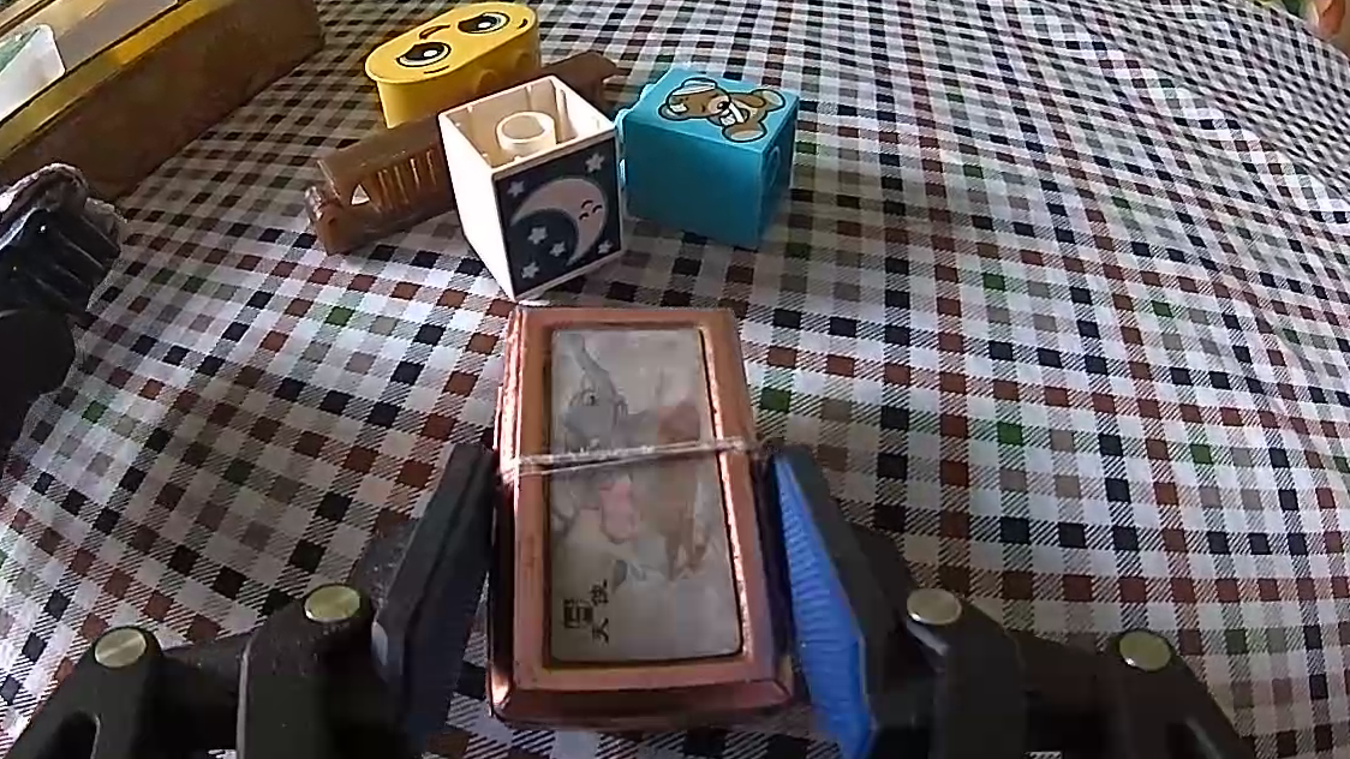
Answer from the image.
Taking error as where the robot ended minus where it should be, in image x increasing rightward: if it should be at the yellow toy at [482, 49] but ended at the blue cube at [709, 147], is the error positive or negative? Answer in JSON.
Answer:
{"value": "positive"}
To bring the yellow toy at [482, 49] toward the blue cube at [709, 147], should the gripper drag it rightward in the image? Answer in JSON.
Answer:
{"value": "yes"}
